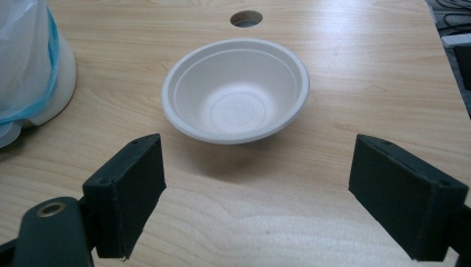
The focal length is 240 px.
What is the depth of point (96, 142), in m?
0.25
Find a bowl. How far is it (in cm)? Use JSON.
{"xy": [236, 87], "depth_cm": 27.2}
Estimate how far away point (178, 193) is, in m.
0.21
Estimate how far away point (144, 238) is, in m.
0.19
